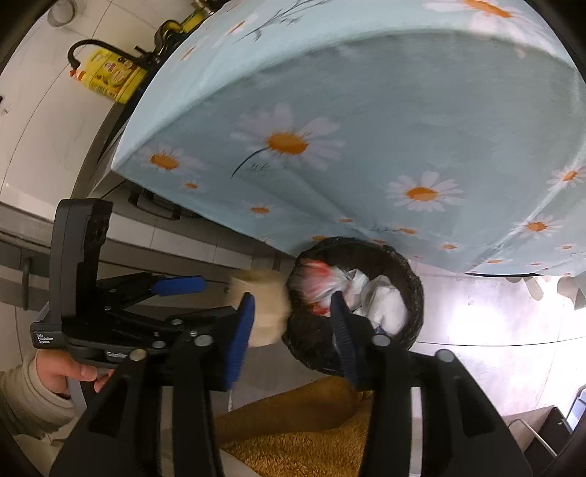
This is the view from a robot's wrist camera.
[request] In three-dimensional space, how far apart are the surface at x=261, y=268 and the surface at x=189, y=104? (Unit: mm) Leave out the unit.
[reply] 1039
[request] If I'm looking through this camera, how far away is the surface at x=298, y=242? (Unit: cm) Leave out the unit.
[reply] 40.8
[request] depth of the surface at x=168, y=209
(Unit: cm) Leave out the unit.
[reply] 38.3
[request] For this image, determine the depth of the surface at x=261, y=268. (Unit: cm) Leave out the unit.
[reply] 110.5
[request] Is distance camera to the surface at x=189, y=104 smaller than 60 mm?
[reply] Nope
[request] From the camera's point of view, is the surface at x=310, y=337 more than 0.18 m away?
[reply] Yep
